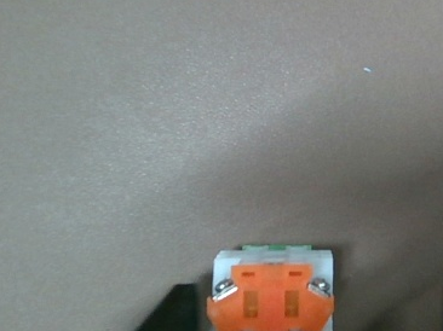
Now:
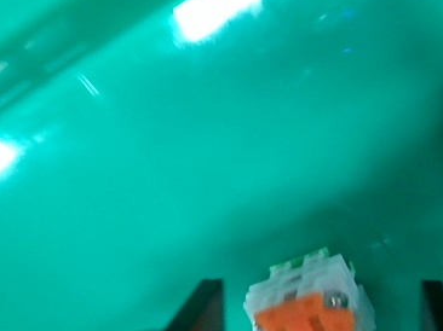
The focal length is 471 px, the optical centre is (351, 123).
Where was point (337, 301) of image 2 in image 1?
moved
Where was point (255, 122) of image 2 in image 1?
out of view
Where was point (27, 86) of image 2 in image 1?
out of view
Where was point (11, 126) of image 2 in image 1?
out of view
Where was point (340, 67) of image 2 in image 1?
out of view
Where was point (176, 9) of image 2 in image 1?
out of view
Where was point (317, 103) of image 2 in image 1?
out of view
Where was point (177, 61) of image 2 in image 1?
out of view
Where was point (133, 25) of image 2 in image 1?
out of view
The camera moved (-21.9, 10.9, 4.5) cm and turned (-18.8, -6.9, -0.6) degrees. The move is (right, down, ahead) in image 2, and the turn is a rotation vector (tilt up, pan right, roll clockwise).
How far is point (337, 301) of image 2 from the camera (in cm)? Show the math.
Match in image 1: it moved, so can't triangulate
Estimated depth ≈ 15.5 cm
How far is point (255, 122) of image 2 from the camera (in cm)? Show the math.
Match in image 1: out of view, so can't triangulate
Estimated depth ≈ 16.7 cm
